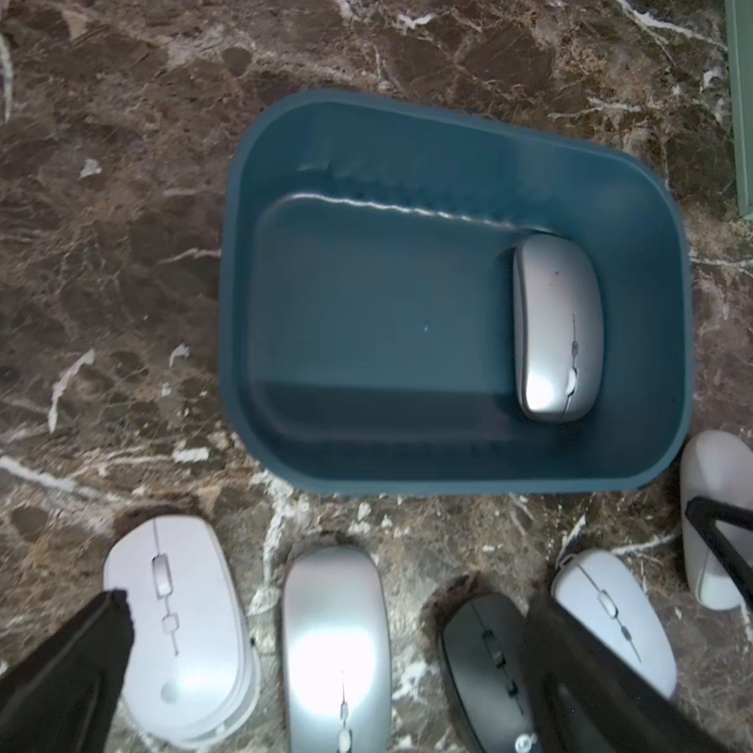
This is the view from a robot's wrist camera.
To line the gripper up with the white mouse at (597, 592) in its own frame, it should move 17 centimeters right and 14 centimeters down.
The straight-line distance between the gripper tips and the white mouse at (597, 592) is 24 centimeters.
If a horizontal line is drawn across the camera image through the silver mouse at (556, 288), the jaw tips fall below it.
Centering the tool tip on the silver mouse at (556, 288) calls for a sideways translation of 14 centimeters right.
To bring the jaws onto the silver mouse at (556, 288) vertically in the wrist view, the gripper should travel 2 centimeters up.
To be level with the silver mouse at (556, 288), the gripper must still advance 18 centimeters.
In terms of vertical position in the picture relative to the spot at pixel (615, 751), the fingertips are further up.
